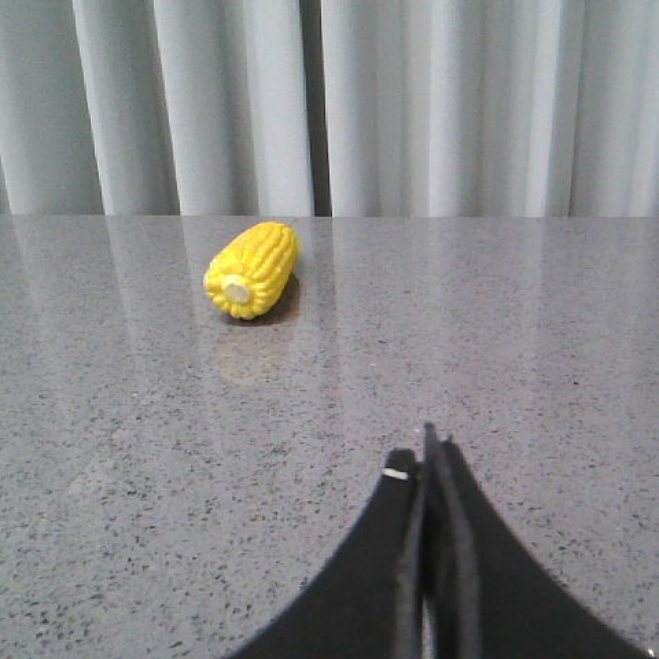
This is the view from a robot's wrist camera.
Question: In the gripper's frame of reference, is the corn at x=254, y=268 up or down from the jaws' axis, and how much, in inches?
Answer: For the arm to point straight at the corn at x=254, y=268, its up/down shift in the end effector's frame is 2.4 inches down.

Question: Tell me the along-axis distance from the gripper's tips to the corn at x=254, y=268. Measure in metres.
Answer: The along-axis distance from the fingertips to the corn at x=254, y=268 works out to 0.340 metres.

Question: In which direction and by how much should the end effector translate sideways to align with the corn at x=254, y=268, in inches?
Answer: The lateral shift required before the jaws line up with the corn at x=254, y=268 is 4.5 inches to the left.

